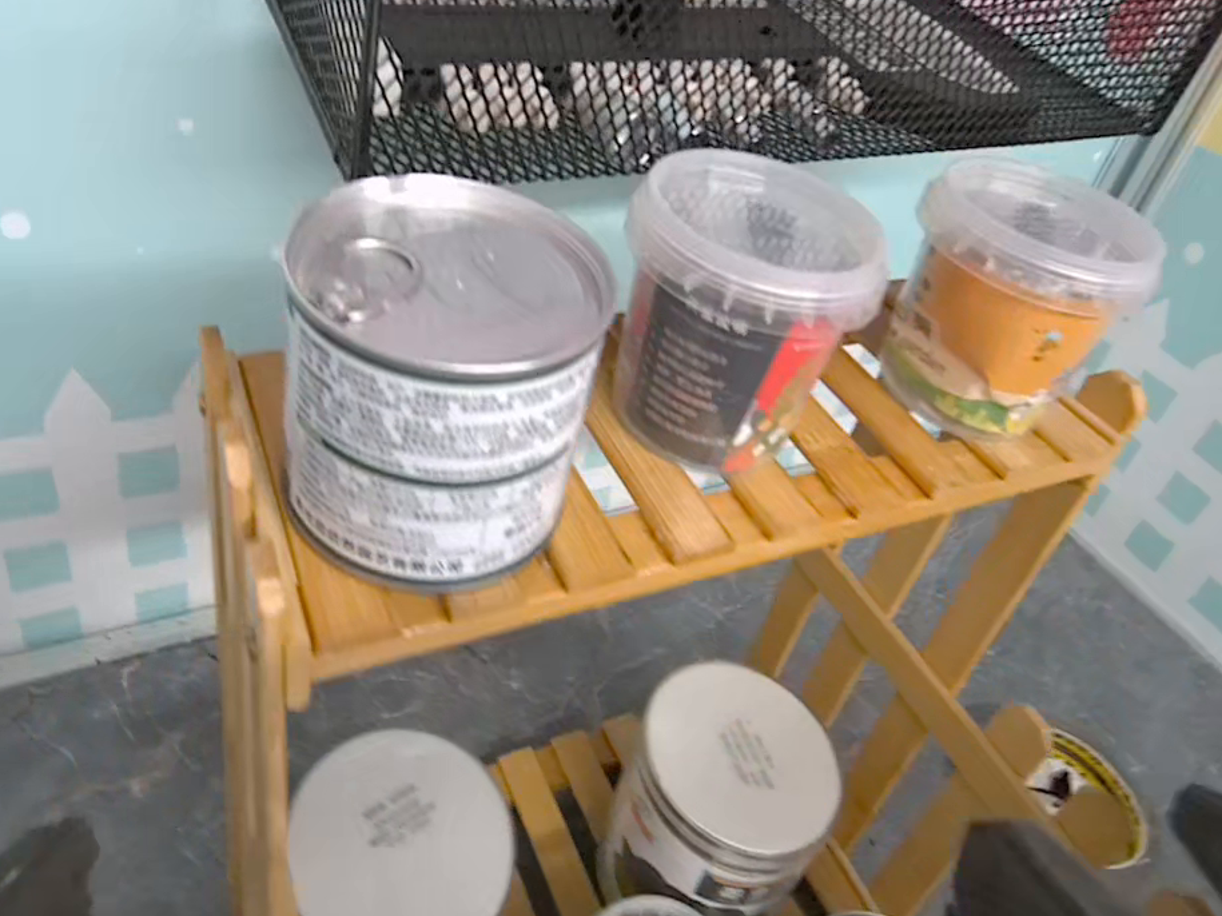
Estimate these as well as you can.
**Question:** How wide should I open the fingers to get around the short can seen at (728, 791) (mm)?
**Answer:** 82

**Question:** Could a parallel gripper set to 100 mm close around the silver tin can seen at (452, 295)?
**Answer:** yes

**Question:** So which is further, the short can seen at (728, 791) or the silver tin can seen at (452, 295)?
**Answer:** short can

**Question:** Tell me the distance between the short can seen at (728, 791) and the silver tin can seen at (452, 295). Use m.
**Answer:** 0.262

